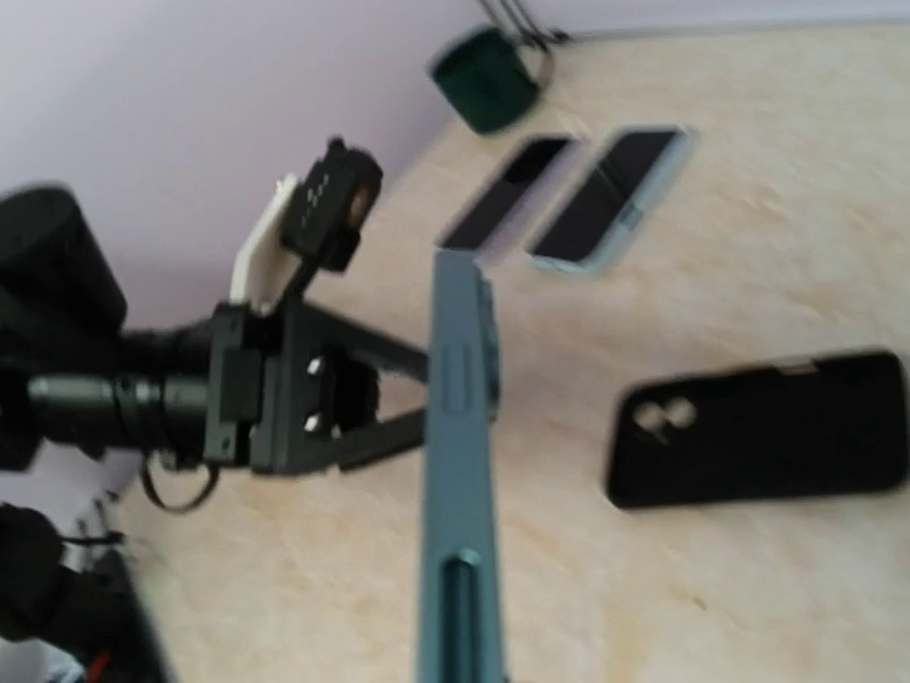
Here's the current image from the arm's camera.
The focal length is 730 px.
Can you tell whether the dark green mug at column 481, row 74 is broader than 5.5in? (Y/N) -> N
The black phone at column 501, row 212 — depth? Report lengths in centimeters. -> The depth is 61.2cm.
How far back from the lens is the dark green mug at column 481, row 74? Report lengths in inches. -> Estimated at 27.2in.
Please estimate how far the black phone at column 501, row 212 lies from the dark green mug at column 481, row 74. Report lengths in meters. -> Around 0.173m, point to point.
